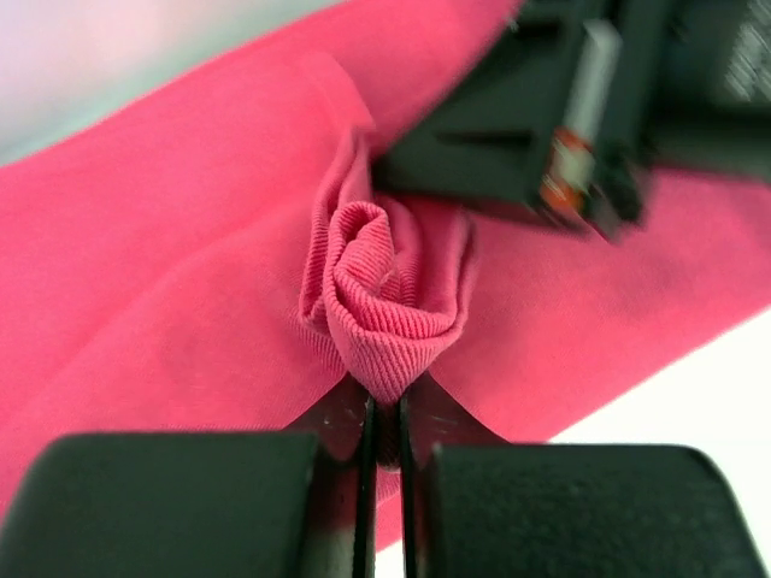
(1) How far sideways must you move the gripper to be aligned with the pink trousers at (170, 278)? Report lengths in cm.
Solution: Roughly 9 cm left for the pink trousers at (170, 278).
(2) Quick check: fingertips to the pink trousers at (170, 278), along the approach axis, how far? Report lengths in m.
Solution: Approximately 0.05 m.
